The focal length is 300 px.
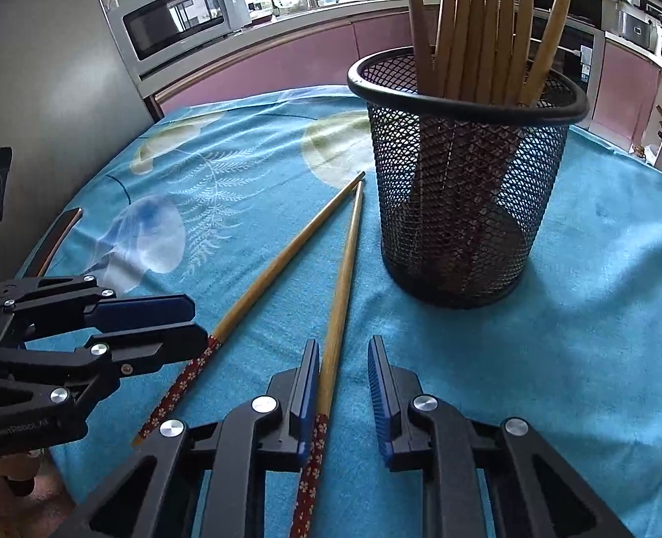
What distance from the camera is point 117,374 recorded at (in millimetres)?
92

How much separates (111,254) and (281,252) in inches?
7.01

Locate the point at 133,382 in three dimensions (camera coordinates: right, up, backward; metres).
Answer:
(-0.119, -0.067, -0.143)

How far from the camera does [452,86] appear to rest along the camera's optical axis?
109 mm

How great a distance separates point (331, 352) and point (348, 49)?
109.6cm

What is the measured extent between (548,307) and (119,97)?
0.68 meters

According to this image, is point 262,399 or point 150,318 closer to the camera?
point 262,399

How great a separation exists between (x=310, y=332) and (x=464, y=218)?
0.287ft

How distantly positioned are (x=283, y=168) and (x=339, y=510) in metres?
0.23

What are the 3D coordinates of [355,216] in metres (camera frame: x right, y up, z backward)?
(0.015, 0.032, -0.182)

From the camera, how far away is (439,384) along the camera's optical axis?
0.11 metres

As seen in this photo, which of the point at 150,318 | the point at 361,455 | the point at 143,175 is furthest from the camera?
the point at 143,175

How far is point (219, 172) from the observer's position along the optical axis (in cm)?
25.9

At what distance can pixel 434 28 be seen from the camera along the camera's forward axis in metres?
0.10

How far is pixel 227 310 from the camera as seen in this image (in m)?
0.16

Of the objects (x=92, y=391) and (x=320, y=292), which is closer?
(x=92, y=391)

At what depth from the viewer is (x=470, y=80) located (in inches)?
4.12

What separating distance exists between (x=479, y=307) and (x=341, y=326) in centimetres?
6.7

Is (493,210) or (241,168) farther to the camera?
(241,168)

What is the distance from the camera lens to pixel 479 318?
0.420 feet

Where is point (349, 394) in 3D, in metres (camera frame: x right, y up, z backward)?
(0.008, -0.053, -0.121)

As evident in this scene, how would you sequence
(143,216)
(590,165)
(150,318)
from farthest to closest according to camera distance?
1. (143,216)
2. (590,165)
3. (150,318)

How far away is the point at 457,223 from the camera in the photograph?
101mm
